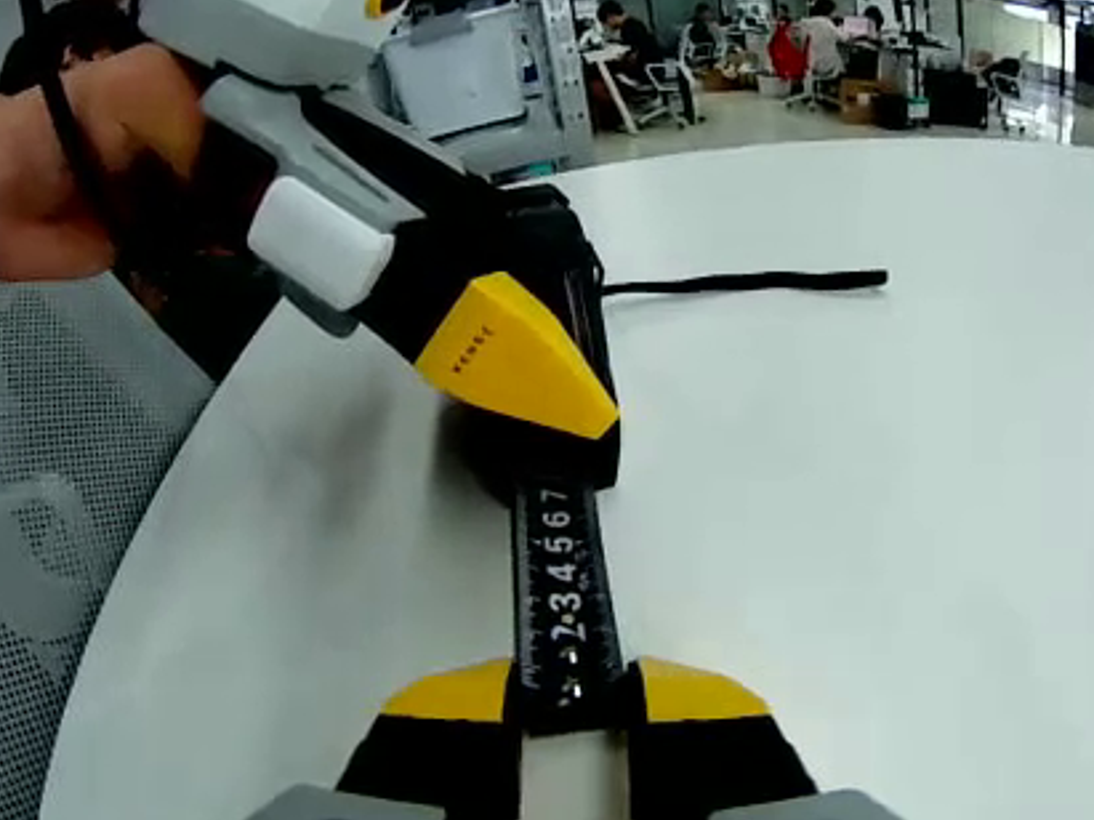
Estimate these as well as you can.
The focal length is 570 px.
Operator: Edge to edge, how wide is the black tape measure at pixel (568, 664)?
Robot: 2.1 cm
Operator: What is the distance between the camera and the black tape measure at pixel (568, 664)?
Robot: 11.3 cm
